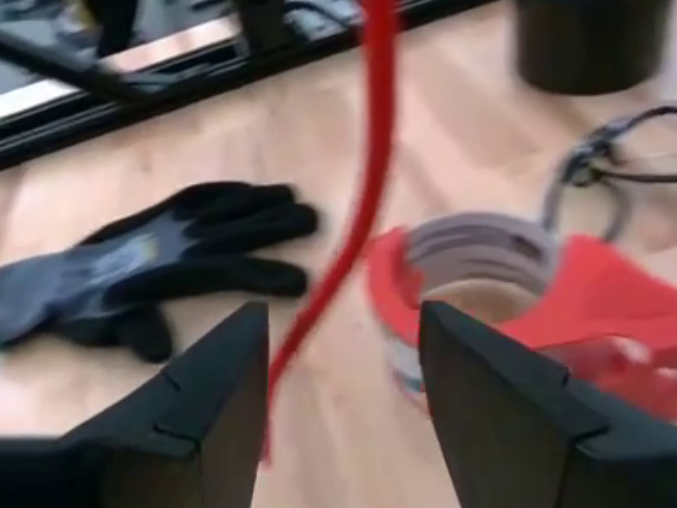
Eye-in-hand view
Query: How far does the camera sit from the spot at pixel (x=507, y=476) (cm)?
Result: 7.6 centimeters
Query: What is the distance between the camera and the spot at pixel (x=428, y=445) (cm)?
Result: 25.1 centimeters
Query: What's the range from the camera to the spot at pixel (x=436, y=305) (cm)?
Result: 10.5 centimeters
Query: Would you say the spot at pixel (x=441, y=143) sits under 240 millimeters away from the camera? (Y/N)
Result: N
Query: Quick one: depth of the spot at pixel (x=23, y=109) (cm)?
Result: 54.0 centimeters
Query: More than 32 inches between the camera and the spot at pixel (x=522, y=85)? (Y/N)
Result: N
